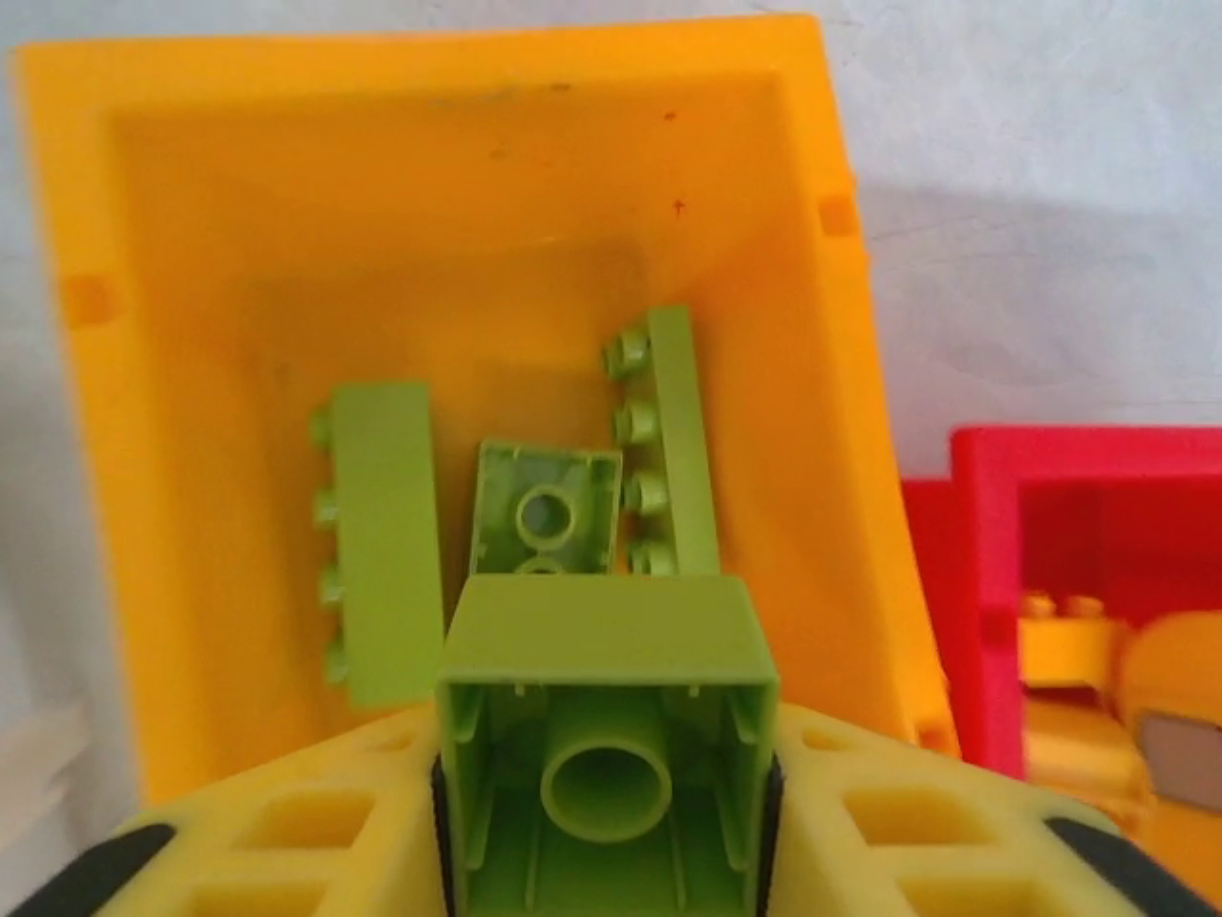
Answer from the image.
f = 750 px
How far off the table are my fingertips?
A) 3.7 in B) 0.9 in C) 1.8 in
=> A) 3.7 in
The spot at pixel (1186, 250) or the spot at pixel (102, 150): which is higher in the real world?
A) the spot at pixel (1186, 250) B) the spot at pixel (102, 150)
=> B) the spot at pixel (102, 150)
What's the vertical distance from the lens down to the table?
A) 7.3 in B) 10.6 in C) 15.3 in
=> A) 7.3 in
